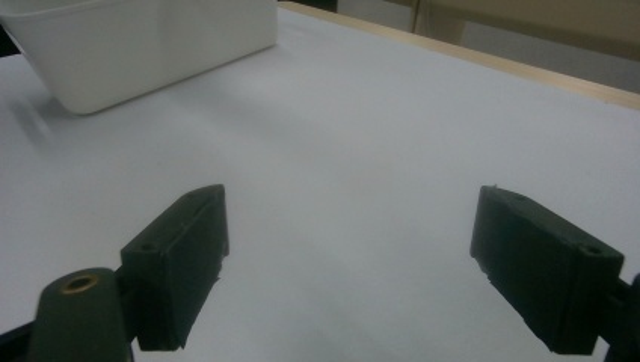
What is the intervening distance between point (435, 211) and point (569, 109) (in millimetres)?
215

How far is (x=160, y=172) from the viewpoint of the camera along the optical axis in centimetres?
25.8

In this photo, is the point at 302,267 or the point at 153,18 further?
the point at 153,18

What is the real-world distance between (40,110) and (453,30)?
2210 millimetres

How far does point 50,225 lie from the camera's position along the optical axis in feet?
0.720

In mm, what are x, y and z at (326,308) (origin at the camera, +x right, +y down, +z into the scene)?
(4, 69, 177)

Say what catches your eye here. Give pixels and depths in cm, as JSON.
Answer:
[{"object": "white bin", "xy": [142, 46], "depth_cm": 31.5}]

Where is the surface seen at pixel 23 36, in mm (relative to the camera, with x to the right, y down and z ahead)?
(-237, -115, 262)

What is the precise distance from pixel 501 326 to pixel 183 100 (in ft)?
1.086

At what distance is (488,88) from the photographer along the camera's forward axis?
14.04 inches

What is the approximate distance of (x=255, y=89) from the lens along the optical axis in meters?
0.354

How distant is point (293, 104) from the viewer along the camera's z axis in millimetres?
332

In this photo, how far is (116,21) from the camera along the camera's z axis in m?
0.291

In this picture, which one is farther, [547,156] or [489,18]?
[489,18]

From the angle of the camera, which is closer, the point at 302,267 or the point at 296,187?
the point at 302,267

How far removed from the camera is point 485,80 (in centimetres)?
36.8

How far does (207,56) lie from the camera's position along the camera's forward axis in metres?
0.371

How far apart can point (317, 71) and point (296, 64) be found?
0.032 m
